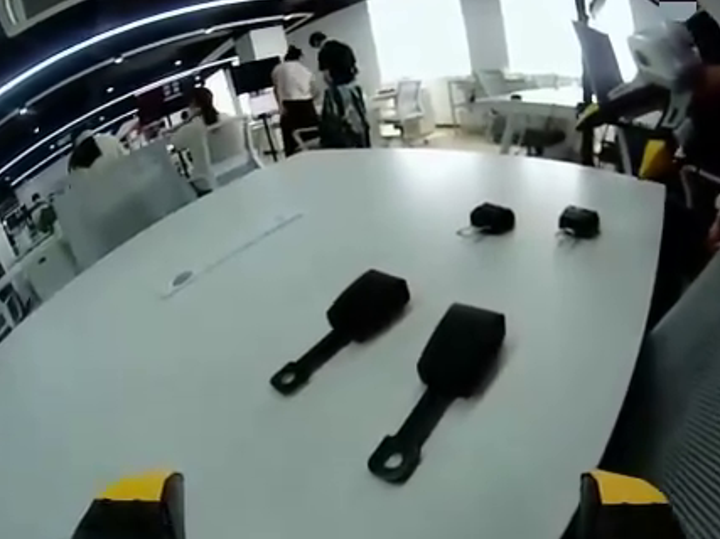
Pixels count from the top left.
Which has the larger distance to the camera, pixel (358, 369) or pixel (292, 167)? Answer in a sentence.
Pixel (292, 167) is deeper.
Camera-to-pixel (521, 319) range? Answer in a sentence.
Its depth is about 29.9 centimetres.
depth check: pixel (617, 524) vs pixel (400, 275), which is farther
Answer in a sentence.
Pixel (400, 275) is further.
